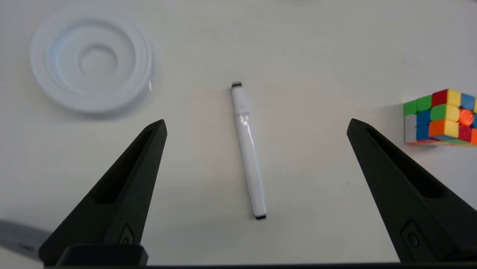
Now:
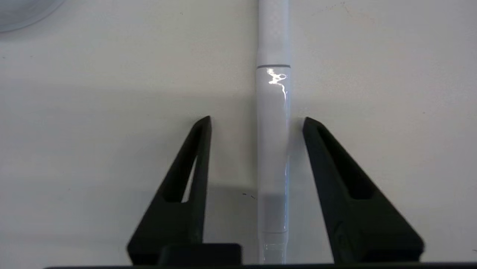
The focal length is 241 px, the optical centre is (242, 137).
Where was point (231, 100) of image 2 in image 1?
[227, 133]
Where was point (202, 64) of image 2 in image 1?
[212, 119]
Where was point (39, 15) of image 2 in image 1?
[135, 108]
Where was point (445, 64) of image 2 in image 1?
[314, 105]
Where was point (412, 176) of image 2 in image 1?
[314, 155]
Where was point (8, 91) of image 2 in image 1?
[120, 144]
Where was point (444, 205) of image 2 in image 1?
[331, 166]
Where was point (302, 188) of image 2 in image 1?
[267, 169]
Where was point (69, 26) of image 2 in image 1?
[149, 110]
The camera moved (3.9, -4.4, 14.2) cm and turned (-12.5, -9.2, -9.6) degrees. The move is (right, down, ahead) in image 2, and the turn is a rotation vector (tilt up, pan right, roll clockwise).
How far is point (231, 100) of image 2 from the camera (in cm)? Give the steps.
Same point in image 1: (227, 133)
Lens distortion: small
Without the rotation = (227, 133) rotated by (12.5, 9.2, 9.6) degrees = (271, 80)
Parallax in x = 271 - 231 = 40 px
Pixels from centre = 271 - 242 = 29 px
Depth = (focal length * move right - pixels from centre * move ahead) / parallax = (241 * 3.9 - 29 * 14.2) / 40 = (939.9 - 411.8) / 40 = 528.1 / 40 = 13.2 cm
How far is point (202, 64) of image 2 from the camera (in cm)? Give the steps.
Same point in image 1: (212, 119)
Lens distortion: small
Without the rotation = (212, 119) rotated by (12.5, 9.2, 9.6) degrees = (258, 63)
Parallax in x = 258 - 202 = 56 px
Pixels from centre = 258 - 242 = 16 px
Depth = (focal length * move right - pixels from centre * move ahead) / parallax = (241 * 3.9 - 16 * 14.2) / 56 = (939.9 - 227.2) / 56 = 712.7 / 56 = 12.7 cm
